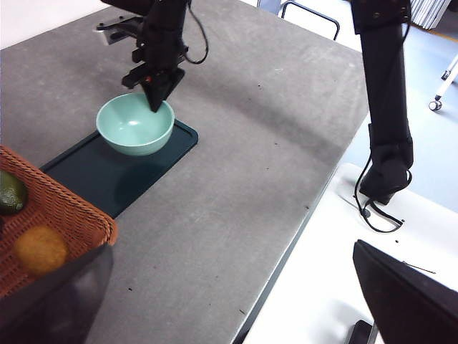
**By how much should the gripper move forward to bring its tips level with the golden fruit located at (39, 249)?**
253 mm in the pointing direction.

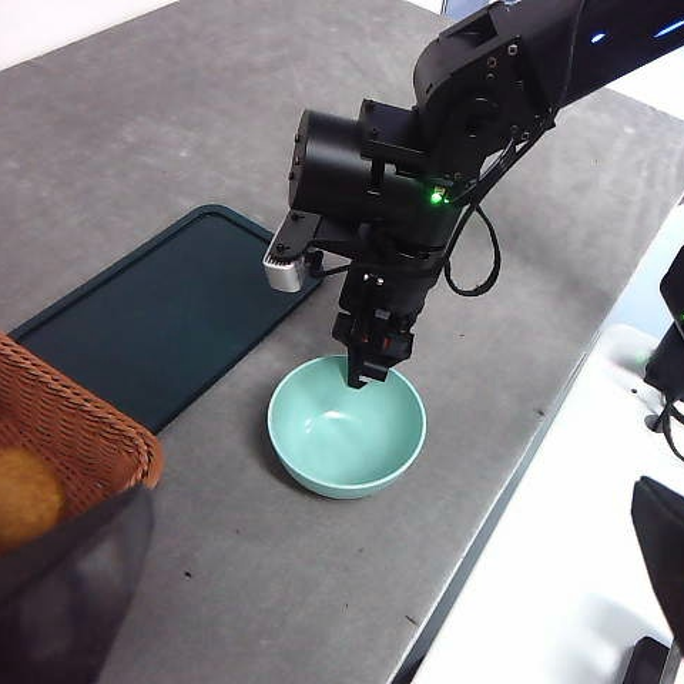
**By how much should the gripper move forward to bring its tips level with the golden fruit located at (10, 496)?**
252 mm in the pointing direction.

